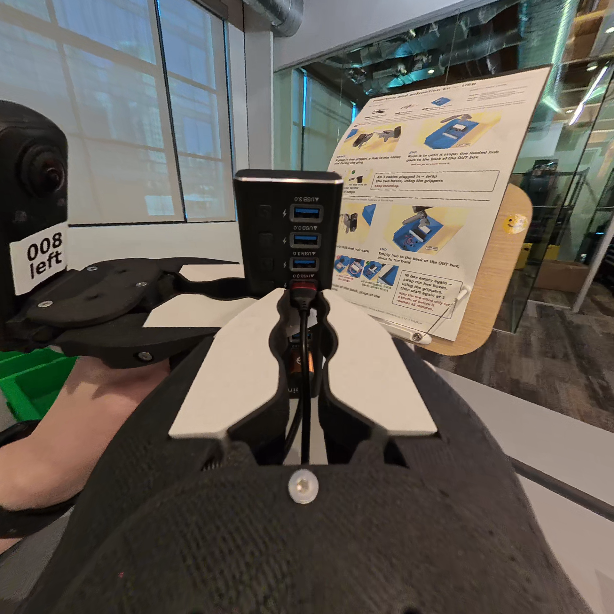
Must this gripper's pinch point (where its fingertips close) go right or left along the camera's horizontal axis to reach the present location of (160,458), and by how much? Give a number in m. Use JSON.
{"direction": "left", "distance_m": 0.032}

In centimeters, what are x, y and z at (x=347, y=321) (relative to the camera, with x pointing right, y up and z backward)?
(1.6, -0.6, -10.3)

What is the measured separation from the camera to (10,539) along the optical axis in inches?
5.63

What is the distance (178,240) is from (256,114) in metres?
1.761

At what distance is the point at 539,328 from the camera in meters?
2.452

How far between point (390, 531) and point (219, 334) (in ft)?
0.249

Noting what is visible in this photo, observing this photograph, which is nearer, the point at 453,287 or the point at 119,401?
the point at 119,401

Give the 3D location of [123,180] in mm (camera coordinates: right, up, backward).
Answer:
(-1719, 1182, -2414)

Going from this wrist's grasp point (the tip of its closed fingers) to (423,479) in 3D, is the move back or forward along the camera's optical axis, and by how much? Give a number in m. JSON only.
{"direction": "back", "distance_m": 0.094}

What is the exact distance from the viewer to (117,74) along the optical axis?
7.214ft

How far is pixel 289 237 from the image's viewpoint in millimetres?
132

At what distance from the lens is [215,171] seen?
121.95 inches

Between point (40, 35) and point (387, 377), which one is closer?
point (387, 377)

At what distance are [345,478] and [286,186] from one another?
11.3cm

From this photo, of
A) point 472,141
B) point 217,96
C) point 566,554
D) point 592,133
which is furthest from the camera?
point 592,133

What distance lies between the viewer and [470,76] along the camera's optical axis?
3.798 meters

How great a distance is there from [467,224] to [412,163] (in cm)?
13.4

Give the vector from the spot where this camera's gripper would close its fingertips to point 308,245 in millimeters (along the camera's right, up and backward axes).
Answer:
(2, 25, 10)

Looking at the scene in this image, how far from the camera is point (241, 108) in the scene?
120.30 inches

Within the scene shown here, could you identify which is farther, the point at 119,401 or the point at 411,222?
the point at 411,222

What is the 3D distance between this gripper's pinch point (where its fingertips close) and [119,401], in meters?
0.118

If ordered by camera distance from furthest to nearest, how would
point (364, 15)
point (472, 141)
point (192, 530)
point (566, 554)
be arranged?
point (364, 15), point (472, 141), point (566, 554), point (192, 530)

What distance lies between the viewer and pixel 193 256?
3.059 metres

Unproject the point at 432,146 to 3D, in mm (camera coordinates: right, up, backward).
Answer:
(189, 240, -387)

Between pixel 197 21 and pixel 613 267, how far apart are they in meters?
6.007

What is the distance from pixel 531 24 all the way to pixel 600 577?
4.465 m

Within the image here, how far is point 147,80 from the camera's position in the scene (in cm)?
236.5
